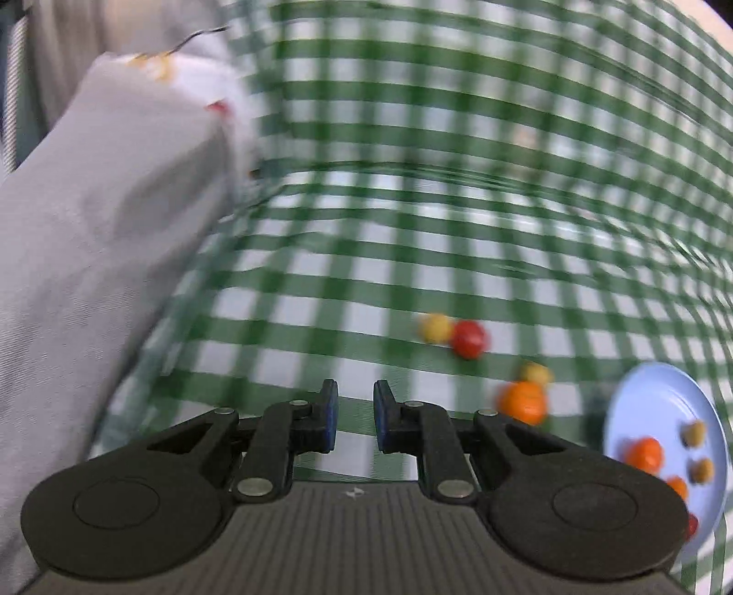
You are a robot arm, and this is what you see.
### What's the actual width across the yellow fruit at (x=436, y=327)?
2.7 cm, roughly.

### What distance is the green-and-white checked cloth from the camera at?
Somewhere near 41.3 cm.

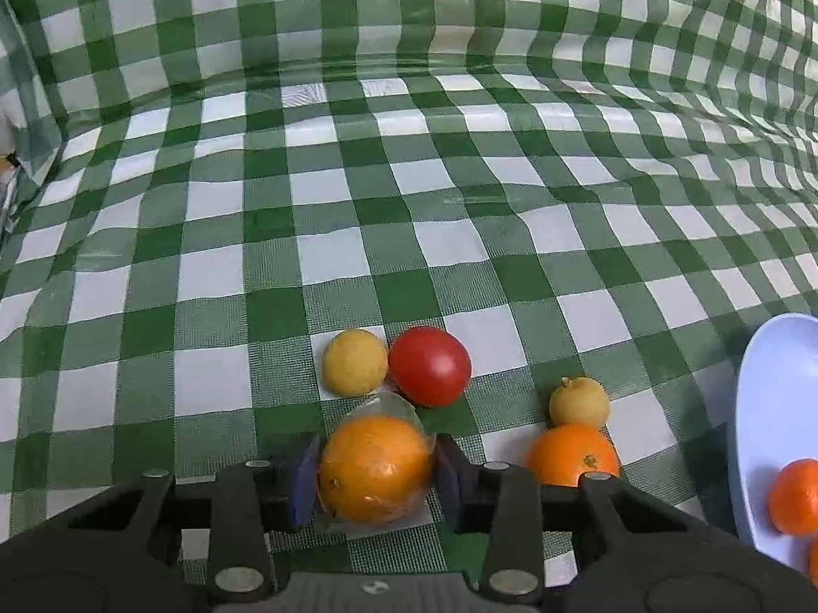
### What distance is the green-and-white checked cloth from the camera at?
Somewhere near 30.3 cm.

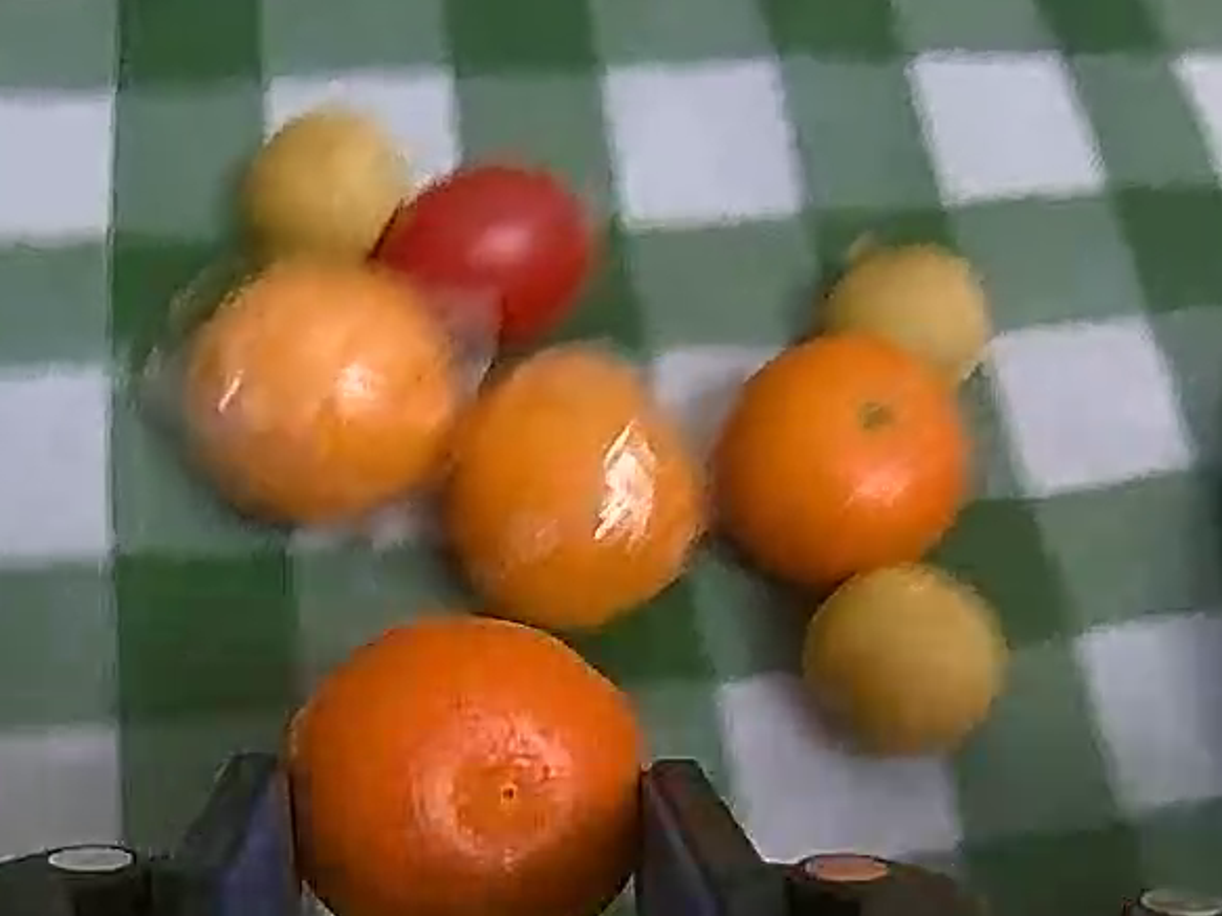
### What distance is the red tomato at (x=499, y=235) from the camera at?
Somewhere near 24.0 cm.

